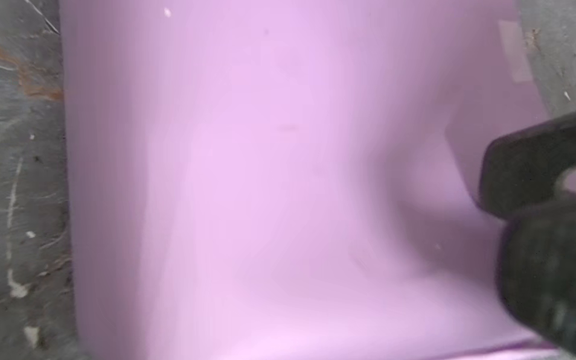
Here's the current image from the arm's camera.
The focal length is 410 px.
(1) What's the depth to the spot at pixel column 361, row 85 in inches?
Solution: 3 inches
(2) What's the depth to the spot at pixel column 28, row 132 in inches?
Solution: 5 inches
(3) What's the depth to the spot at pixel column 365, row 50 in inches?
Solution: 4 inches
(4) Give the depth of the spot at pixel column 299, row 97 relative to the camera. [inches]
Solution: 3 inches
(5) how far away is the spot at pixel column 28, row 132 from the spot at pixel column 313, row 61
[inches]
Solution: 4 inches
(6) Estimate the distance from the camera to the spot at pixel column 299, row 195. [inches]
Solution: 3 inches
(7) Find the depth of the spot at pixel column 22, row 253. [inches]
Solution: 4 inches
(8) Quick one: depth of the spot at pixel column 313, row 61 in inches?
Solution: 3 inches
